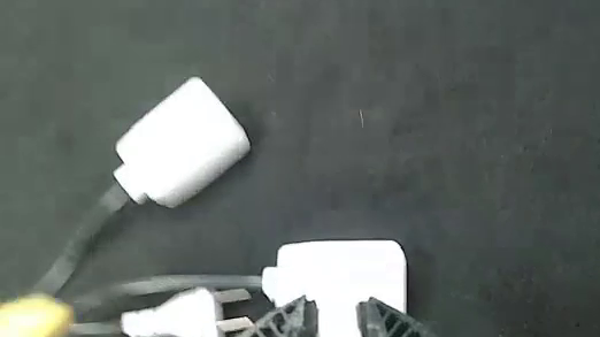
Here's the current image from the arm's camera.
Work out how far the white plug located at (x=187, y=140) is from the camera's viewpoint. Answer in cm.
22
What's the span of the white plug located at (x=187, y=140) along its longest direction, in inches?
2
